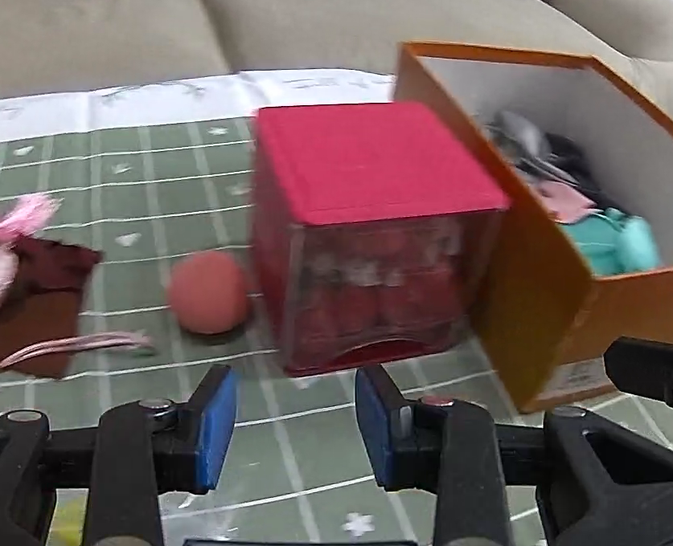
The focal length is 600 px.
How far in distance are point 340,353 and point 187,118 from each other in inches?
12.37

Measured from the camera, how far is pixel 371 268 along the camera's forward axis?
1.015 feet

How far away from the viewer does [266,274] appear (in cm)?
35.4

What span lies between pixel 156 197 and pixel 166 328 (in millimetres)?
135

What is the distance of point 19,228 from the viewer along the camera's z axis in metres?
0.389

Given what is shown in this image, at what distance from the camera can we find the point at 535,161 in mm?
467

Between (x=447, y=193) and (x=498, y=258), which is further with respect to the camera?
(x=498, y=258)

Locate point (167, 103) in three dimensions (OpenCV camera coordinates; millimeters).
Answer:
(-168, -169, 567)

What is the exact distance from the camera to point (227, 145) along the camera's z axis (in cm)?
51.8

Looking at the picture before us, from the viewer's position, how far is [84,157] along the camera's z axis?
479 mm

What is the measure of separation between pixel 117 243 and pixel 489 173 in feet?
0.841

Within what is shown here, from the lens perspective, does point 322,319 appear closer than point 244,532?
No

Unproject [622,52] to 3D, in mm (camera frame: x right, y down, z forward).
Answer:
(534, -396, 966)

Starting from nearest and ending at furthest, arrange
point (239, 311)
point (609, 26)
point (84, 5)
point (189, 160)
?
1. point (239, 311)
2. point (189, 160)
3. point (84, 5)
4. point (609, 26)

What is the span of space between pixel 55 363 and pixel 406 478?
11.11 inches

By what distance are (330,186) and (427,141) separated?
78mm

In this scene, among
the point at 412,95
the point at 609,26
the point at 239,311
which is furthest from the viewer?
the point at 609,26

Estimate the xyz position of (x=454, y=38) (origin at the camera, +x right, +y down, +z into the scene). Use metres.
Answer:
(0.171, -0.331, 0.797)

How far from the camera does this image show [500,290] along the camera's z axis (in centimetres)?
35.3

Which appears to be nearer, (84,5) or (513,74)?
(513,74)

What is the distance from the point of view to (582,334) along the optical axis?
0.293 meters

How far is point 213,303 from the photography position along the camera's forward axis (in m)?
0.338

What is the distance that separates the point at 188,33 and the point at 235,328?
51.1 centimetres
